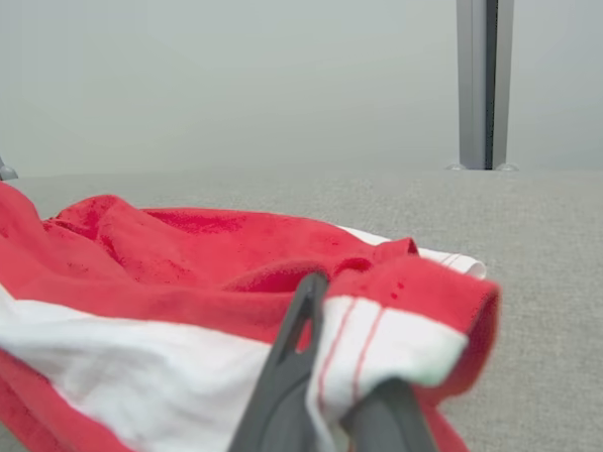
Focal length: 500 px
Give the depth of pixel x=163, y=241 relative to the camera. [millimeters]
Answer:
Maybe 310 millimeters.
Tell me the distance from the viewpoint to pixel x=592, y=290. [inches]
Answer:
Depth: 9.4 inches.
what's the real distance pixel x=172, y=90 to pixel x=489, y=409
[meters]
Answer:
Around 0.763 meters, point to point.
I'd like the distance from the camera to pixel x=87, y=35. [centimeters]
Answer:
Around 84.8 centimeters.
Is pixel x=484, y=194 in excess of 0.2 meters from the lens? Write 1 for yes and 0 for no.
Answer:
1
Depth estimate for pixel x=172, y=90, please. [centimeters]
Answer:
Maybe 83.4 centimeters.
